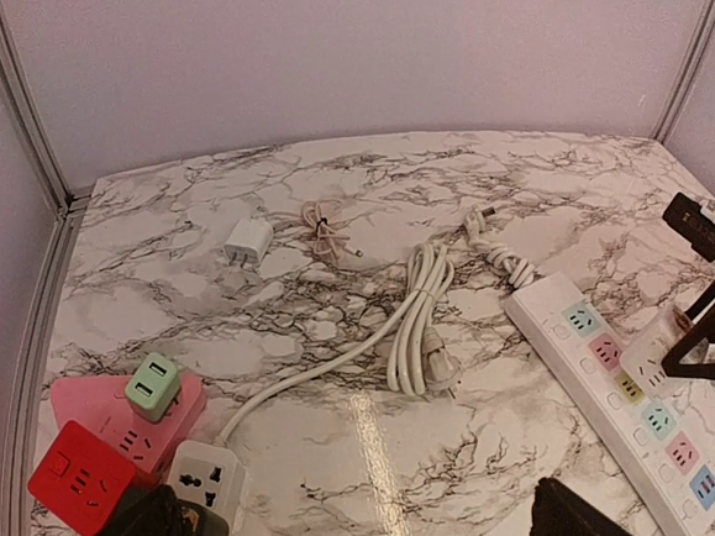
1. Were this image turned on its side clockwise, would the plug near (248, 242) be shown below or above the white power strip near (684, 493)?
above
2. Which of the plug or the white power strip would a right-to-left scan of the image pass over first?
the white power strip
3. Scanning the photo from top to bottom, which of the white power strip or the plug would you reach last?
the white power strip
